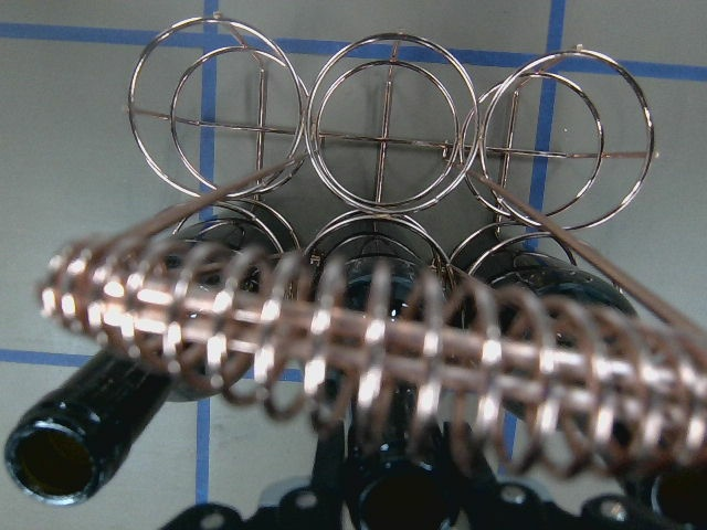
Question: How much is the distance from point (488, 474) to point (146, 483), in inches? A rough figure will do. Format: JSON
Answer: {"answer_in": 15}

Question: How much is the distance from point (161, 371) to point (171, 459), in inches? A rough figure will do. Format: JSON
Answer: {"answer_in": 11}

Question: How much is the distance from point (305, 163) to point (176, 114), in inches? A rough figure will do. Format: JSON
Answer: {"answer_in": 4}

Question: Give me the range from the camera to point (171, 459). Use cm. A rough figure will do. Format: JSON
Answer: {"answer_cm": 40}

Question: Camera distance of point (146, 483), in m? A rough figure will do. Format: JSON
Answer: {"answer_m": 0.41}

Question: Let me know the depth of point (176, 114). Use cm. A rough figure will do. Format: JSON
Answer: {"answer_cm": 36}

